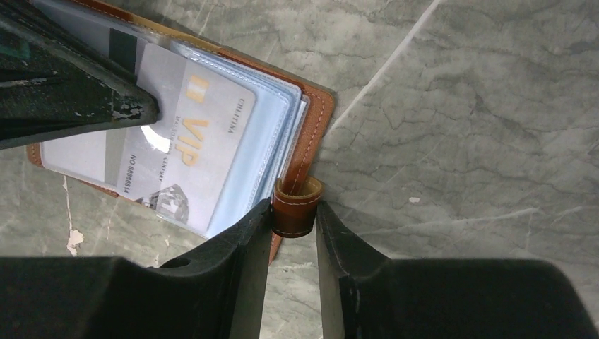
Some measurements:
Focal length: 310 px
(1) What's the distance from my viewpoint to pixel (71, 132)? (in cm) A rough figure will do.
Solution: around 13 cm
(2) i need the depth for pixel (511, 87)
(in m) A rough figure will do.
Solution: around 0.11 m
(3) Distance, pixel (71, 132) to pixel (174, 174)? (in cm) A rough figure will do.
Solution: around 5 cm
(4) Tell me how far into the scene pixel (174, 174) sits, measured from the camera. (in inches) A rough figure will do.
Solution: around 6 in
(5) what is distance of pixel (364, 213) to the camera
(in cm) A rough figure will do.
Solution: around 15 cm
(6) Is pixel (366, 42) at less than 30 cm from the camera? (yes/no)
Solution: yes
